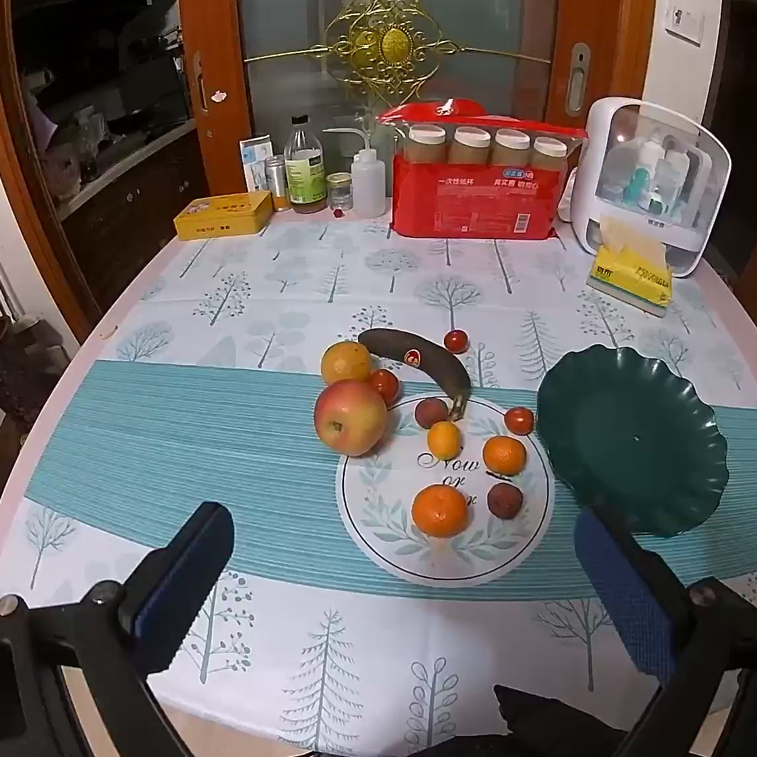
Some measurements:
If a tracker's offset is estimated x minus true x (rightward positive), and it put the estimate on the dark overripe banana when the truth was the yellow tissue pack, is the offset positive or negative?
Answer: negative
Trading the positions of the yellow tissue pack and the red apple, which of them, the yellow tissue pack or the red apple, moves to the right?
Answer: the red apple
A horizontal line sweeps up the photo from the bottom edge. Which of the red apple or the yellow tissue pack does it touch first?
Answer: the red apple
